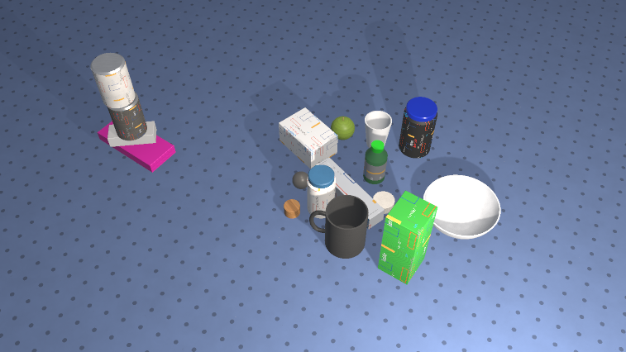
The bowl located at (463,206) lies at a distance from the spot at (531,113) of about 0.39 m.
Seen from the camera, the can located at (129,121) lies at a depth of 1.46 m.
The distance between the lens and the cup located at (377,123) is 1.56 m.
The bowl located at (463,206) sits 1.45 m from the camera.
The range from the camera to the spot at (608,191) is 1.48 m.
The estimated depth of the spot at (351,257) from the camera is 1.37 m.
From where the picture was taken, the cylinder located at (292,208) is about 1.42 m away.
